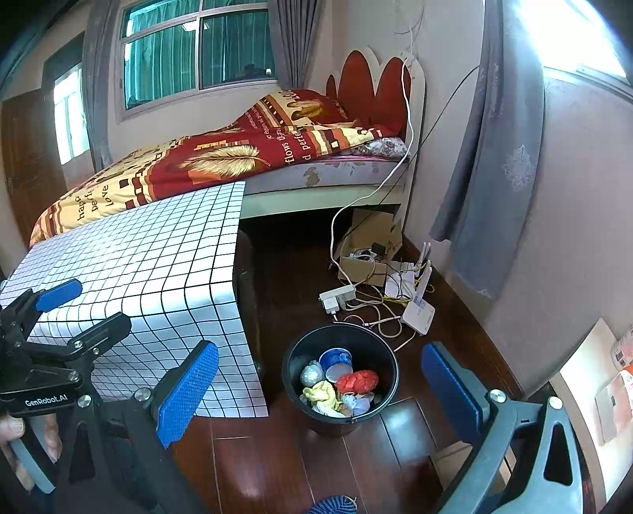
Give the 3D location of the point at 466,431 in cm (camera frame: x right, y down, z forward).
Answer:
(5.3, 5.7, 6.1)

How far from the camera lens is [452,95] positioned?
615mm

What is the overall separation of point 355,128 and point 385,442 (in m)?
1.12

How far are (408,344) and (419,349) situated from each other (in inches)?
1.70

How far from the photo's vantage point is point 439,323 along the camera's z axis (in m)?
0.83

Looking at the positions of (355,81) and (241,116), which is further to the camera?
(241,116)

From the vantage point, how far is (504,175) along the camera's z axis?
0.40 meters

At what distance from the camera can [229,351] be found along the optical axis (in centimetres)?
45.2

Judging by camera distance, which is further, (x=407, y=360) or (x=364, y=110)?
(x=364, y=110)

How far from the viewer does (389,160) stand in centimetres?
90.4

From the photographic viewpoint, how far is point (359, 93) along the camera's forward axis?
1175 millimetres

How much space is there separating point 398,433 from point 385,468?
0.374ft

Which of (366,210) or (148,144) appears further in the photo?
(148,144)

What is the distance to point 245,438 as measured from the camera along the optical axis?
533 millimetres

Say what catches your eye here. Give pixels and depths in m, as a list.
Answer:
- table (158, 269): 0.397 m
- trash (340, 386): 0.525 m
- bin (290, 374): 0.483 m

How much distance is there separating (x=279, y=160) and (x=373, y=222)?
536 mm

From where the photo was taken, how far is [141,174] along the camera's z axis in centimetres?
69.7

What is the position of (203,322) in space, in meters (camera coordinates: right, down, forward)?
(-0.202, 0.088, 0.387)
